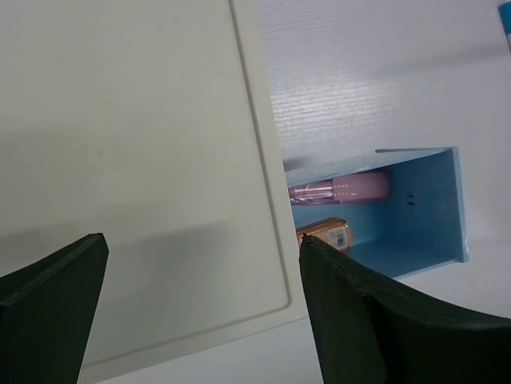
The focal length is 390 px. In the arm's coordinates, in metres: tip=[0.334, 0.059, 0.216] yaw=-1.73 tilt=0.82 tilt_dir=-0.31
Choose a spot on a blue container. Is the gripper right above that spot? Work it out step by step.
Blue container: at (430, 226)
Where the gripper would land: (188, 225)
Offset right in the picture ~ 0.168 m
Offset up in the picture ~ -0.011 m
Picture right, in the arm's axes = (cos(yaw), sin(yaw)) = (cos(-1.73), sin(-1.73)) = (-0.159, -0.987)
Picture up, in the arm's axes = (-sin(yaw), cos(yaw)) = (0.987, -0.159)
Move = offset right * picture right + offset up * picture up = 0.168 * (-0.159, -0.987) + (-0.011) * (0.987, -0.159) = (-0.038, -0.164) m
Goal = tip + move = (0.334, 0.059) + (-0.038, -0.164) = (0.296, -0.105) m
Distance to move = sqrt((-0.038)**2 + (-0.164)**2) = 0.168 m
Lined up (within 0.02 m)? 0.168 >= 0.02, so no
